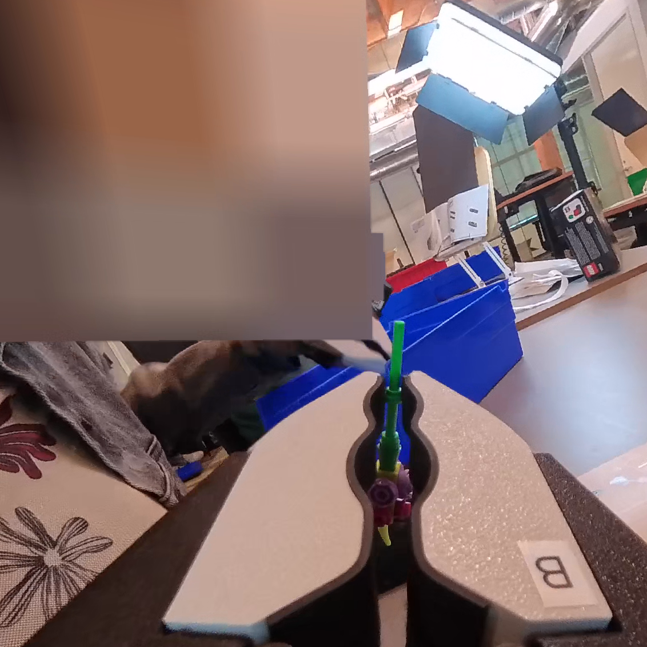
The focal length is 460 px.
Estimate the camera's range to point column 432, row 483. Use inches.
About 3.2 inches.

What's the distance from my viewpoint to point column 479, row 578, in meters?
About 0.061 meters.

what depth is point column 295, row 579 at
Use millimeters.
About 65 millimeters.

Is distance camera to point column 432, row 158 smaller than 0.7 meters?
No.

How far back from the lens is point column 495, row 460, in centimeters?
About 8.6 centimeters.

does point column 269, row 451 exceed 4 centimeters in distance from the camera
Yes.

